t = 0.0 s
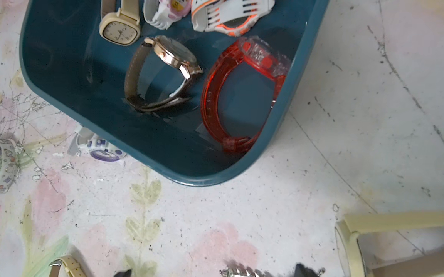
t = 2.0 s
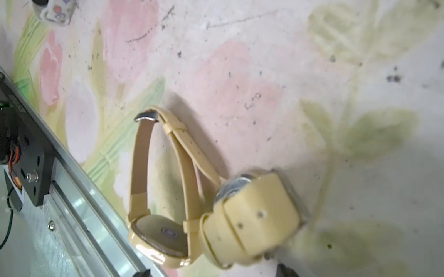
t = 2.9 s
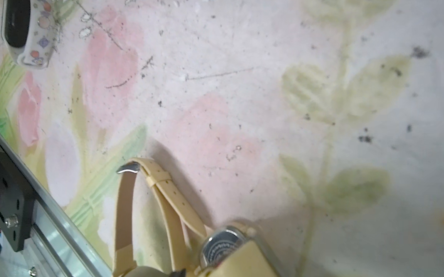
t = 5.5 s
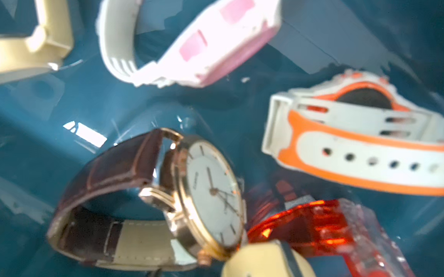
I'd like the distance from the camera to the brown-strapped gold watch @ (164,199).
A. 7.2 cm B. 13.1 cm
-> A
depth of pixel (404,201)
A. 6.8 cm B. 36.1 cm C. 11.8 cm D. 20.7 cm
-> C
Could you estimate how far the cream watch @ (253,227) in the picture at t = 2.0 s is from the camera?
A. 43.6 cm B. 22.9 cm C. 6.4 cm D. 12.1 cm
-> C
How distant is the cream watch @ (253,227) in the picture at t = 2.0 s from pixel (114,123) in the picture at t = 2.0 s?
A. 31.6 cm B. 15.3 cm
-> B
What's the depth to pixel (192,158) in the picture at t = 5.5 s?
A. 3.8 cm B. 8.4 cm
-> B
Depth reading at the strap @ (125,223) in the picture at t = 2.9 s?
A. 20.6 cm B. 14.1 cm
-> B
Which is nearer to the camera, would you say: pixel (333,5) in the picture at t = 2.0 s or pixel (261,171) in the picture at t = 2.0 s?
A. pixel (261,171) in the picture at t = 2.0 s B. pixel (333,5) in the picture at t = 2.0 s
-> B
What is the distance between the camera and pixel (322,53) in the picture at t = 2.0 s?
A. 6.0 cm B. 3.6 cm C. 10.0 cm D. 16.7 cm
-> C
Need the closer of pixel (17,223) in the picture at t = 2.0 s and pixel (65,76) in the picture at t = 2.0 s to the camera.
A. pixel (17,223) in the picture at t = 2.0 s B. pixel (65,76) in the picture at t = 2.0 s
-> B
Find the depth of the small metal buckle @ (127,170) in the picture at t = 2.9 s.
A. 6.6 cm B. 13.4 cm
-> B
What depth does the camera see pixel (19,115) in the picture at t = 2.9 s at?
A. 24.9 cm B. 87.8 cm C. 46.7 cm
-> A
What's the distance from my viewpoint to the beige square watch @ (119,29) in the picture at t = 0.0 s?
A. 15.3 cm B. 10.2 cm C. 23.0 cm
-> C
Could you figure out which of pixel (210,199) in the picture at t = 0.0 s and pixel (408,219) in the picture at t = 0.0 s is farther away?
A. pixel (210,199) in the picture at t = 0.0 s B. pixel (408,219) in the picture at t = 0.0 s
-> A
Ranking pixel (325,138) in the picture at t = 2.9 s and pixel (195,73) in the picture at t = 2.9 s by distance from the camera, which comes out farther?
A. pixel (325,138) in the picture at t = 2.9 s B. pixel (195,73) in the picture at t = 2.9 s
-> B
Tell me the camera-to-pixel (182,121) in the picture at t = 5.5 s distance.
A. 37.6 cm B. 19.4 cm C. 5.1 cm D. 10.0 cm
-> D
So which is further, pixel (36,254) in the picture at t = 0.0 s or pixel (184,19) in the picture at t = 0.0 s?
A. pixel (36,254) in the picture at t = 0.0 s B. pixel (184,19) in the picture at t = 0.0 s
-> A
